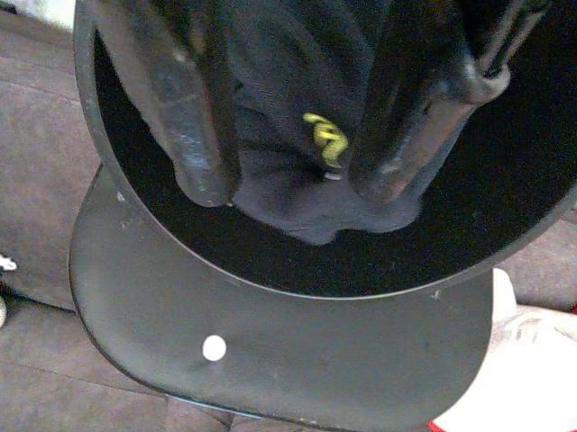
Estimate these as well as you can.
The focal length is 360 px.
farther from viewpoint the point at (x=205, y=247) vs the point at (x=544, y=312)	the point at (x=544, y=312)
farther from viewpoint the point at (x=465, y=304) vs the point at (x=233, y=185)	the point at (x=465, y=304)
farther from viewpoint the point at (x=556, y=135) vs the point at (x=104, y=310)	the point at (x=104, y=310)
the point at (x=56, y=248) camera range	62 cm
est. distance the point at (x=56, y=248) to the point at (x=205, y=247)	48 cm
